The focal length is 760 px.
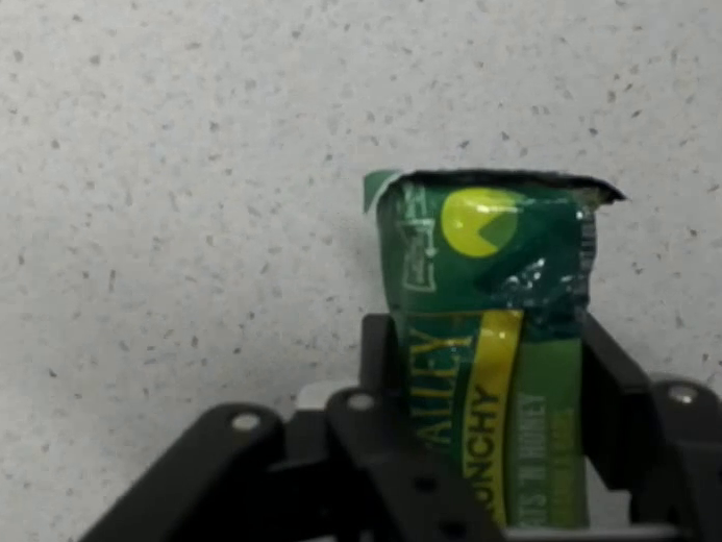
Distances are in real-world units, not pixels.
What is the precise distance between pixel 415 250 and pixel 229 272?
0.088 m

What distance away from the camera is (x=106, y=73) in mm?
204

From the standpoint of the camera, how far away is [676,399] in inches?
4.88

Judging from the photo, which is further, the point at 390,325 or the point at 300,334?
the point at 300,334

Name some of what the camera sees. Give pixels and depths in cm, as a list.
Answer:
- oblong shiny green packet (483,271): 14.2 cm

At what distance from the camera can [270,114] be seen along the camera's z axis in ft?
0.678

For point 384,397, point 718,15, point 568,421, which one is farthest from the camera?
point 718,15

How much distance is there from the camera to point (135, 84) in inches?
8.07

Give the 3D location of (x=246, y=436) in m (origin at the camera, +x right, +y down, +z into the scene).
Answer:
(-0.017, 0.025, 0.115)

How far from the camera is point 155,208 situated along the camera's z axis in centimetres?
21.2

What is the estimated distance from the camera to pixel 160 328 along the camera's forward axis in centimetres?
22.0

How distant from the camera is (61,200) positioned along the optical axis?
21.2cm

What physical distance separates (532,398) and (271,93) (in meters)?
0.110

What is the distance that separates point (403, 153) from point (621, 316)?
0.078 meters

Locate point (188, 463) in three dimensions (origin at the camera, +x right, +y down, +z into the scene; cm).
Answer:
(-2.5, 2.8, 10.8)

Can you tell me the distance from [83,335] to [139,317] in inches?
0.69

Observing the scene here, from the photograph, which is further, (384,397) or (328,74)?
(328,74)

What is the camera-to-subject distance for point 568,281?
14.3 centimetres
